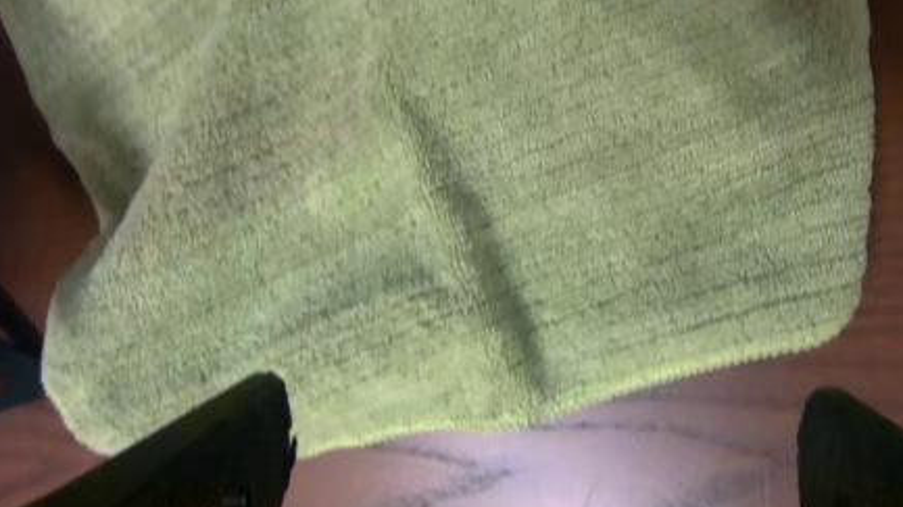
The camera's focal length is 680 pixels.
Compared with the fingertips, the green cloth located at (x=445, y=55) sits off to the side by 3.2 cm to the left.
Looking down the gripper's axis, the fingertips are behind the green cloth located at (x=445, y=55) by 14.6 cm.
